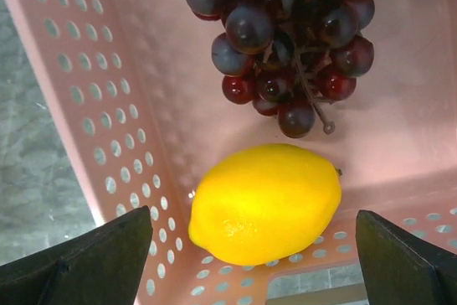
Q: What's the grasp width for the smooth yellow oval fruit at (x=267, y=197), in cm? Roughly is fine.
A: roughly 7 cm
Q: What's the grasp width for the dark round fruit at (x=351, y=57), in cm? Roughly is fine.
A: roughly 2 cm
Q: Tell me how far into the scene the smooth yellow oval fruit at (x=267, y=197) sits, measured from the camera. (in cm) Roughly is fine.
A: Somewhere near 19 cm.
Q: which is deeper the pink basket or the dark round fruit at (x=351, y=57)
A: The pink basket is further away.
Q: I'd like the distance from the camera to the dark reddish fruit at (x=238, y=86). (in cm) Roughly is fine.
A: Roughly 20 cm.
